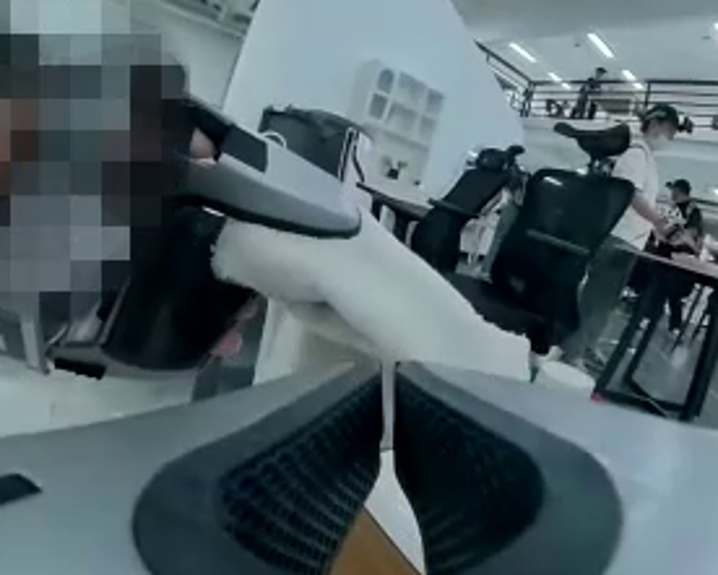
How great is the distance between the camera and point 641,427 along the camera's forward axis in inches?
2.85

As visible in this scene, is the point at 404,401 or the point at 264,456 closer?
the point at 264,456

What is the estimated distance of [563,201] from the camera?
1.530m

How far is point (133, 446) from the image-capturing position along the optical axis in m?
0.071

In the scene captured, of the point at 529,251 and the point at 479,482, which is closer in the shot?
the point at 479,482

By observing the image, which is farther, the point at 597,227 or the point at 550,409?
the point at 597,227

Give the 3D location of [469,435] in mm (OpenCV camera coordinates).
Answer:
(24, 33, 87)

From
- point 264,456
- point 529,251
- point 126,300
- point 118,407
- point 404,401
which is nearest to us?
point 264,456

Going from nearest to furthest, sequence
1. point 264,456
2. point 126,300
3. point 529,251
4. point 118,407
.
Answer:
point 264,456 < point 126,300 < point 118,407 < point 529,251

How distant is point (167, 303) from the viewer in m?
0.173

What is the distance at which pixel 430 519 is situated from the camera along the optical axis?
0.107 m

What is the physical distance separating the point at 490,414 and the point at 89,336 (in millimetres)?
158

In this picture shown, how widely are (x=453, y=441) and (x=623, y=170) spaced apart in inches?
75.36

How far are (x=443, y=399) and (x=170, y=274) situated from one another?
0.133 meters

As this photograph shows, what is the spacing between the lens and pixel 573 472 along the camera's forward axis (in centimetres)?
6.4

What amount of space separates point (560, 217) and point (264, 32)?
8.772 ft

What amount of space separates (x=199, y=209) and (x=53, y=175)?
63 mm

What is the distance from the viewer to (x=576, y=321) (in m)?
1.394

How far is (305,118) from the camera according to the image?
243.4 centimetres

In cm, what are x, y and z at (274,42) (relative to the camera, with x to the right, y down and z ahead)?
(-72.7, -192.9, 269.2)

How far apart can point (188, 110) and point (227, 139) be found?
22 mm

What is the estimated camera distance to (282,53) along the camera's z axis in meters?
2.784

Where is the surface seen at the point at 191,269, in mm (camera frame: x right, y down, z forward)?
(-77, -6, 175)
